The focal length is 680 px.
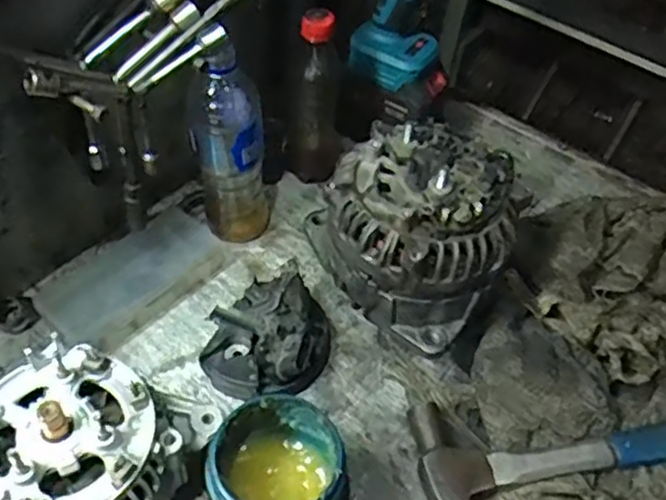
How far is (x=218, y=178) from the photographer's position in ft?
2.041

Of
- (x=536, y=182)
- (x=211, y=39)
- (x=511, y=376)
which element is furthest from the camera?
(x=536, y=182)

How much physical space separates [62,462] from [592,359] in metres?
0.444

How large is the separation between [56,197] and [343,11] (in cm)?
38.7

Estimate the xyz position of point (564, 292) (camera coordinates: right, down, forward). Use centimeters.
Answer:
(21.2, 3.9, 62.1)

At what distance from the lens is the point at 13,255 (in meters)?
0.594

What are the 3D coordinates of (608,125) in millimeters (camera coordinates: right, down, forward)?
(726, -329, 1789)

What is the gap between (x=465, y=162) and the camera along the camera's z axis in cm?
53.7

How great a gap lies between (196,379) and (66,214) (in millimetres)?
205

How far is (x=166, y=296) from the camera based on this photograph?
64.1 centimetres

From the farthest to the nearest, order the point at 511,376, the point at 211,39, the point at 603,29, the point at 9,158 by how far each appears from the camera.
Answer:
the point at 603,29 > the point at 511,376 > the point at 9,158 > the point at 211,39

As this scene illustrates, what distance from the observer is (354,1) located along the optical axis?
2.588ft

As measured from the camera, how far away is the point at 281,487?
1.624ft

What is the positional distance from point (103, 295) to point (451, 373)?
0.325m

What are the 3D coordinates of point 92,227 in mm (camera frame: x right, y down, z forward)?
(-236, -22, 663)

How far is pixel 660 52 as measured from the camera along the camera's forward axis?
5.233ft

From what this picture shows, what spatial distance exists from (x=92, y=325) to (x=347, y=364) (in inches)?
9.01

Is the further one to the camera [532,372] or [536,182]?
[536,182]

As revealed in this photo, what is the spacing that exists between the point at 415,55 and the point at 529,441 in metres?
0.419

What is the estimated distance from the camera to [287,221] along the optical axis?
726 mm

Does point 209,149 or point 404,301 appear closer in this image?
point 404,301

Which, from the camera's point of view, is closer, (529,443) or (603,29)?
(529,443)

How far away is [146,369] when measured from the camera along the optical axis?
0.586 metres
